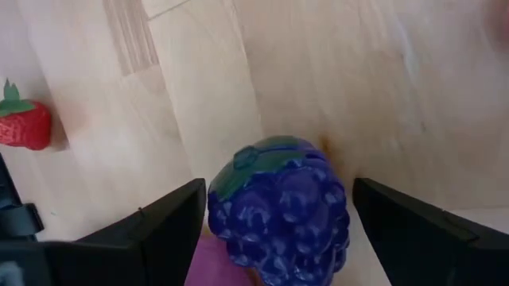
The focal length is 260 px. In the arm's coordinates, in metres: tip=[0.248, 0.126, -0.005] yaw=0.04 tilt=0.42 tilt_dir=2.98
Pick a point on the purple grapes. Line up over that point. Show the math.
Purple grapes: pixel (278, 208)
Spot straight below the gripper: (280, 188)
Error right in the picture ≈ 0.009 m
Error up in the picture ≈ 0.009 m (measured in the arm's xy plane; from this camera angle, the point appears below the landing spot)
Picture right, in the arm's axes = (cos(yaw), sin(yaw)) = (cos(0.04), sin(0.04)) = (0.999, 0.040)
Picture up, in the arm's axes = (-sin(yaw), cos(yaw)) = (-0.040, 0.999)
Move = error right × picture right + error up × picture up = 0.009 × (0.999, 0.040) + 0.009 × (-0.040, 0.999) = (0.009, 0.009) m
Goal = tip + move = (0.248, 0.126) + (0.009, 0.009) = (0.257, 0.135) m
Distance to move = √(0.009² + 0.009²) = 0.013 m
Lined up before the move (within 0.02 m)? 0.013 < 0.02, so yes
